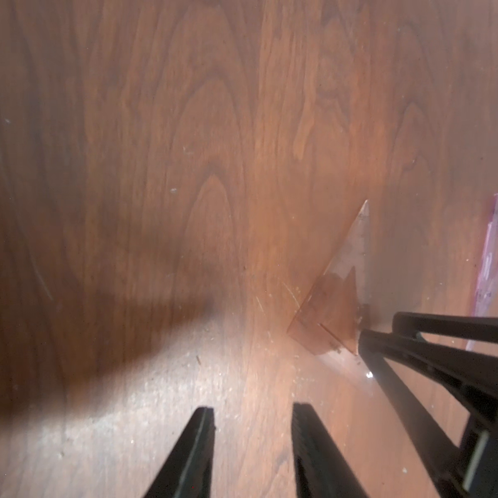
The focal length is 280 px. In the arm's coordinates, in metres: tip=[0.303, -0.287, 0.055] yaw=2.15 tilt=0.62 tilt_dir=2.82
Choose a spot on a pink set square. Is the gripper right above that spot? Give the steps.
Pink set square: pixel (493, 258)
Where the gripper would land: (214, 359)
Offset right in the image: about 0.254 m
Offset up in the image: about 0.030 m
Image right, in the arm's axes = (cos(yaw), sin(yaw)) = (cos(2.15), sin(2.15)) = (-0.547, 0.837)
Image up, in the arm's axes = (-sin(yaw), cos(yaw)) = (-0.837, -0.547)
Move = offset right * image right + offset up * image up = 0.254 * (-0.547, 0.837) + 0.030 * (-0.837, -0.547) = (-0.164, 0.196) m
Goal = tip + move = (0.303, -0.287) + (-0.164, 0.196) = (0.139, -0.091) m
Distance to move = sqrt((-0.164)^2 + 0.196^2) = 0.256 m
Lined up (within 0.02 m)? 0.256 >= 0.02, so no
